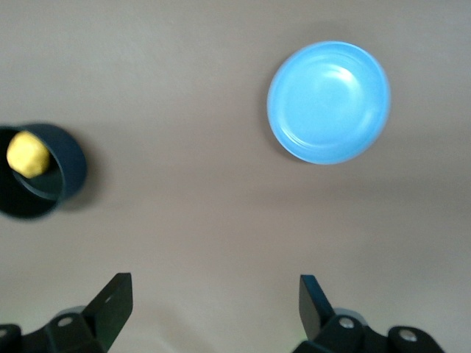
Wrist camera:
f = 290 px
(1) How far across, left or right, is the blue plate at (327, 104) from the jaws in inches? Reply in plain English.
Solution: 6.8 in to the right, approximately.
(2) Tell me whether the jaws would still fall short of the blue plate at (327, 104) once pushed 10 in along their axis. Return a boolean.
Solution: true
